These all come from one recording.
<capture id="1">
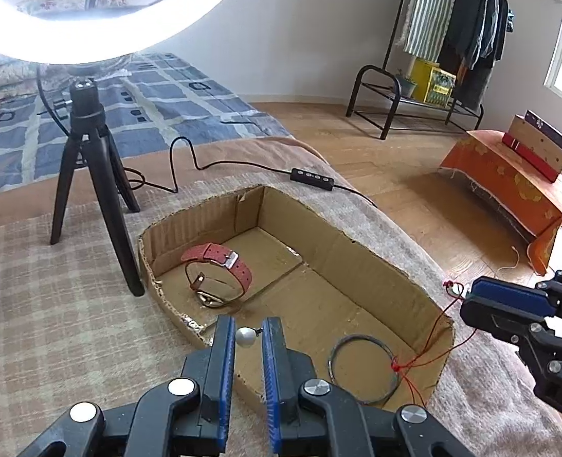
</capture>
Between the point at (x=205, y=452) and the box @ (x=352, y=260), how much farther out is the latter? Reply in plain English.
The box @ (x=352, y=260) is more remote from the camera than the point at (x=205, y=452) by 25.3 cm.
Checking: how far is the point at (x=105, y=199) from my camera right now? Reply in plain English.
Along the camera's viewing axis, the point at (x=105, y=199) is 24.7 cm out.
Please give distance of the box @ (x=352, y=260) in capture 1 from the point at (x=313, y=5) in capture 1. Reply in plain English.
The direct distance between the box @ (x=352, y=260) in capture 1 and the point at (x=313, y=5) in capture 1 works out to 180.4 cm.
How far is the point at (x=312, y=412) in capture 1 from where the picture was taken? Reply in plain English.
The point at (x=312, y=412) in capture 1 has a depth from the camera of 7.2 cm.
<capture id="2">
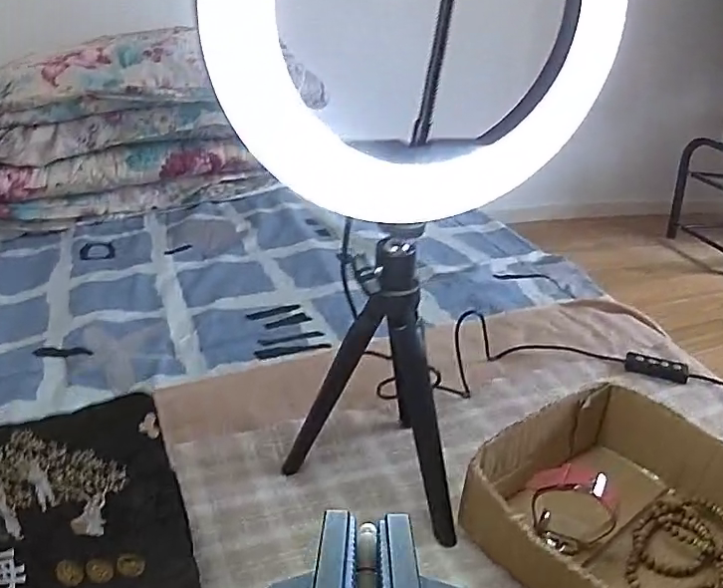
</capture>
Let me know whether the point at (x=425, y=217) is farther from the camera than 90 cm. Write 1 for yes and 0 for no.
0
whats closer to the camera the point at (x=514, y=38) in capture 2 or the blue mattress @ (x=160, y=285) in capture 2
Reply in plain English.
Comparing the point at (x=514, y=38) in capture 2 with the blue mattress @ (x=160, y=285) in capture 2, the nearer to the camera is the blue mattress @ (x=160, y=285) in capture 2.
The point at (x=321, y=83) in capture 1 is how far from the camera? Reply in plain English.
The distance from the camera to the point at (x=321, y=83) in capture 1 is 193.3 cm.
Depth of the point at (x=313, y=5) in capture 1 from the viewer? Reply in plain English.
The scene depth at the point at (x=313, y=5) in capture 1 is 151.9 cm.
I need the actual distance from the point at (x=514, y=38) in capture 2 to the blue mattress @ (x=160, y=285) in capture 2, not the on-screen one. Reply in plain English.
The point at (x=514, y=38) in capture 2 and the blue mattress @ (x=160, y=285) in capture 2 sit about 141.5 cm from each other.
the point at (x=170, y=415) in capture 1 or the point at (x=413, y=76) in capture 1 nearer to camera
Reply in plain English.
The nearer to the camera, of the point at (x=170, y=415) in capture 1 and the point at (x=413, y=76) in capture 1, is the point at (x=170, y=415) in capture 1.
